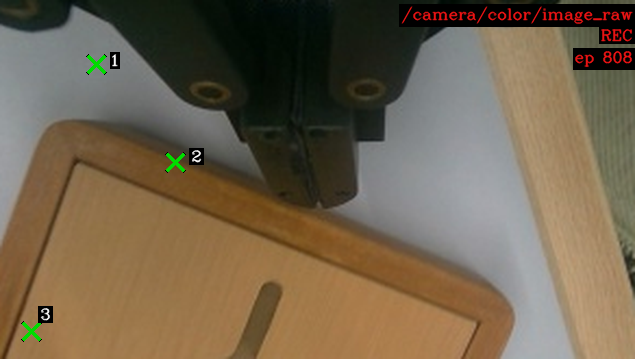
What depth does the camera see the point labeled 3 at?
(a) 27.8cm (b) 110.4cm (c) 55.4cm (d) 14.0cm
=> (d)
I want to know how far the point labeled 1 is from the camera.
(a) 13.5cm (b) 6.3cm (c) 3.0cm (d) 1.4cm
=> (a)
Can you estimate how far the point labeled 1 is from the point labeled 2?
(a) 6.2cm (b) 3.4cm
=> (b)
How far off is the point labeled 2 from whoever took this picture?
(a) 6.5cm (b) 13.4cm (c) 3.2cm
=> (b)
